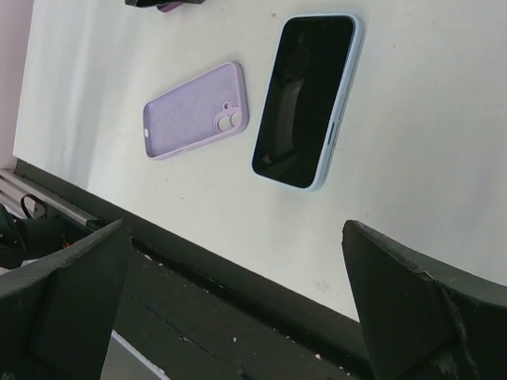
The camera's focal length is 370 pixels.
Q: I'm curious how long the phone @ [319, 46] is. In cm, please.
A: About 14.5 centimeters
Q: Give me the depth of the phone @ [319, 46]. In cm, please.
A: About 30.3 centimeters
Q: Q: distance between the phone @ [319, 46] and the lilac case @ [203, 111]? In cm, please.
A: About 14.8 centimeters
